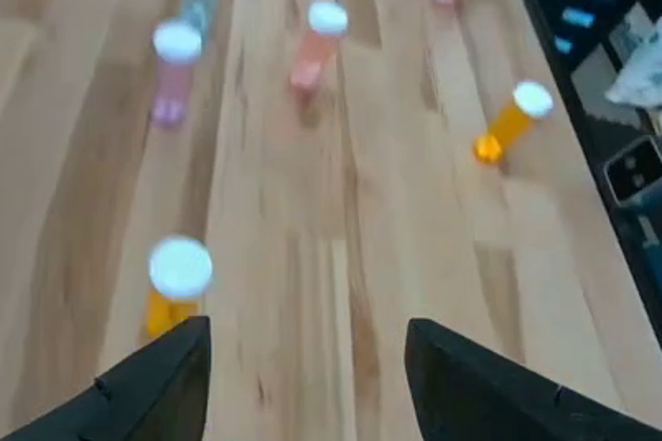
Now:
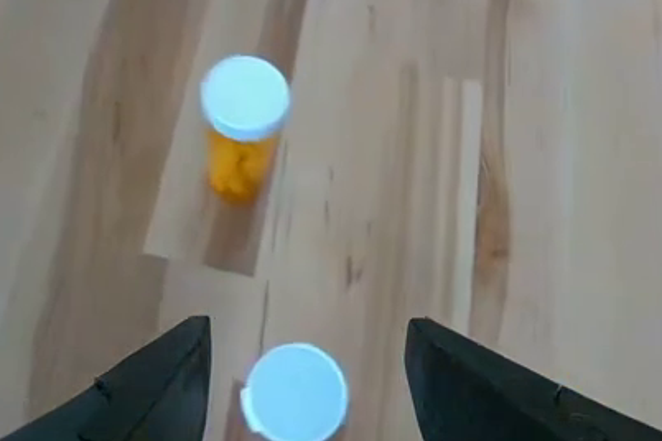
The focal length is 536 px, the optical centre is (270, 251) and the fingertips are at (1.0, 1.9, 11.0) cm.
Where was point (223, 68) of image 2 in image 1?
[164, 249]
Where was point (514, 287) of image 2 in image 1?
[386, 398]
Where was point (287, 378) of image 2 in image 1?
out of view
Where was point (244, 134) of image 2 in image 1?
[177, 293]
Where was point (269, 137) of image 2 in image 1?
[195, 295]
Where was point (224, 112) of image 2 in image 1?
[167, 280]
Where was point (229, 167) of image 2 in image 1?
[164, 317]
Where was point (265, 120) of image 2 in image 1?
[193, 283]
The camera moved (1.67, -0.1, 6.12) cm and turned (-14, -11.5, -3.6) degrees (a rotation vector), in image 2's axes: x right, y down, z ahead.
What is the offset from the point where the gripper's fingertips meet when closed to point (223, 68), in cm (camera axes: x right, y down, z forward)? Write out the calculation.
Same point in image 1: (164, 249)
Lens distortion: small
Without the rotation = (164, 249) rotated by (14, 11.5, 3.6) degrees = (276, 113)
Disparity in x = 276 - 223 = 53 px
Pixels from centre = 276 - 270 = 6 px
Depth = (focal length * move right - pixels from centre * move ahead) / disparity = (536 * 1.67 - 6 * 6.12) / 53 = (895.12 - 36.72) / 53 = 858.4 / 53 = 16.2 cm
Right of the camera = (x - centre x) * depth / focal length = (223 - 270) * 16.2 / 536 = -1.4 cm
Down from the camera = (y - centre y) * depth / focal length = (68 - 251) * 16.2 / 536 = -5.5 cm
Offset = (right, down, depth) - fingertips = (-1.4, -5.5, 16.2) - (1.0, 1.9, 11.0) = (-2.4, -7.4, 5.2) cm
Between the fingers? no
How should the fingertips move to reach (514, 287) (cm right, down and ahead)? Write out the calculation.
Same point in image 1: (386, 398)
Lens distortion: small
Without the rotation = (386, 398) rotated by (14, 11.5, 3.6) degrees = (493, 279)
Disparity in x = 493 - 514 = -21 px
Pixels from centre = 493 - 270 = 223 px
Depth = (focal length * move right - pixels from centre * move ahead) / disparity = (536 * 1.67 - 223 * 6.12) / (-21) = (895.12 - 1364.76) / (-21) = -469.64 / (-21) = 22.4 cm
Right of the camera = (x - centre x) * depth / focal length = (514 - 270) * 22.4 / 536 = 10.2 cm
Down from the camera = (y - centre y) * depth / focal length = (287 - 251) * 22.4 / 536 = 1.5 cm
Offset = (right, down, depth) - fingertips = (10.2, 1.5, 22.4) - (1.0, 1.9, 11.0) = (9.2, -0.4, 11.4) cm
Between the fingers? no
